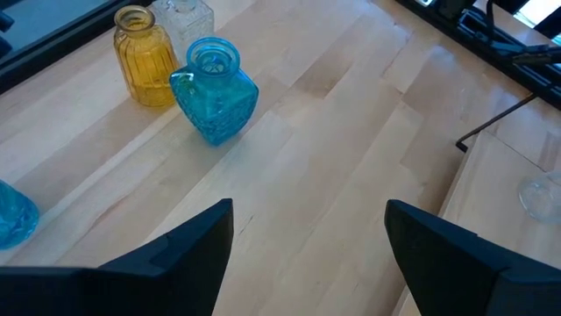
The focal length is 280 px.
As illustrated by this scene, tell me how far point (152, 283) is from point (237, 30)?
44.5 centimetres

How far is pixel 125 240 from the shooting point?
29.4 centimetres

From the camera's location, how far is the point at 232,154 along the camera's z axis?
1.163 ft

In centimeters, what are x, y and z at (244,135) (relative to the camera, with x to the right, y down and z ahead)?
(-4.9, -3.3, 36.8)

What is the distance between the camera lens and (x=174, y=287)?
61mm

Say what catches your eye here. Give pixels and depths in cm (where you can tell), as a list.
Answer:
- clear vase (189, 17)
- teal vase (215, 92): 26.7 cm
- amber vase (144, 57): 29.0 cm

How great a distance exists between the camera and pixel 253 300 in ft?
0.973

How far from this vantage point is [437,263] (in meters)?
0.075

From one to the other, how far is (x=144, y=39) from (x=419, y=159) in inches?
14.91

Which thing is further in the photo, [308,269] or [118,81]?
[118,81]

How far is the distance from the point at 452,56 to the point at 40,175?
64.2 cm

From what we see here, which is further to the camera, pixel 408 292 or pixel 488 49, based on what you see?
pixel 488 49

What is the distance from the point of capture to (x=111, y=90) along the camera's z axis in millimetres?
355

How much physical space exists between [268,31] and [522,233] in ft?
1.449

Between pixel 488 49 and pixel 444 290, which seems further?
pixel 488 49

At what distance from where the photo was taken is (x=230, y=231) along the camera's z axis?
0.099 metres

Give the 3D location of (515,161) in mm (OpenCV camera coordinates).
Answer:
(317, 0, 382)

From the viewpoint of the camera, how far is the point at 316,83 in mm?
425
